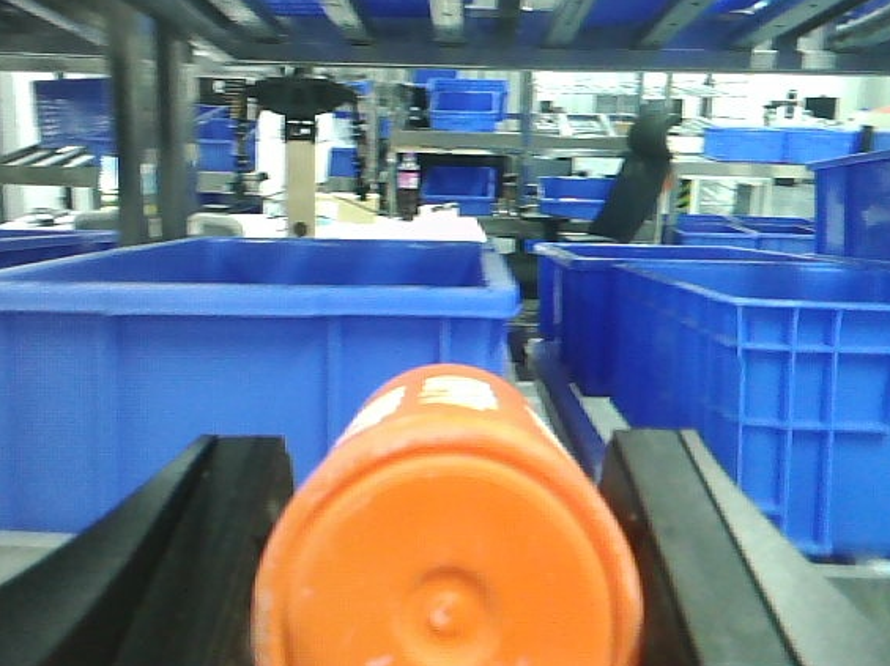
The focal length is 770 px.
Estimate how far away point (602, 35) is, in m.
1.236
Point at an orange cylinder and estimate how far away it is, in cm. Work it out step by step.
Position in the image: (446, 547)
Edges: (279, 519), (613, 519)
Apparent size = 613 − 279 = 334 px
Physical size ≈ 3.7 cm
Depth = focal length × physical size ÷ apparent size = 770 × 3.7 ÷ 334 = 8.5 cm
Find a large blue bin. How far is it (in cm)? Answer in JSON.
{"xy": [111, 358], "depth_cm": 45.8}
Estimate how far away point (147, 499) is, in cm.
9.4
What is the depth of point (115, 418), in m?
0.465
